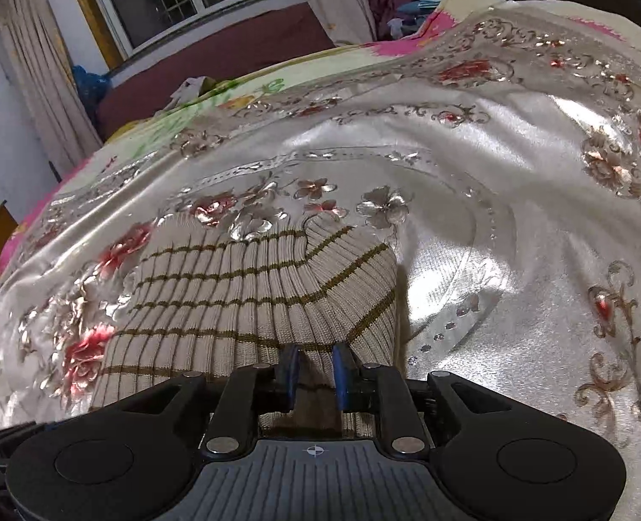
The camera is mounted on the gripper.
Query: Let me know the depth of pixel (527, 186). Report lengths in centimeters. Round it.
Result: 23 cm
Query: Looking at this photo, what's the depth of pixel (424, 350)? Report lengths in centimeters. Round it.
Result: 16 cm
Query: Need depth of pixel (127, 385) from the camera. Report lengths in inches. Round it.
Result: 5 in
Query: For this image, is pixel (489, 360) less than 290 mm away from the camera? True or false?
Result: true
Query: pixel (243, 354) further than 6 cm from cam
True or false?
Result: true
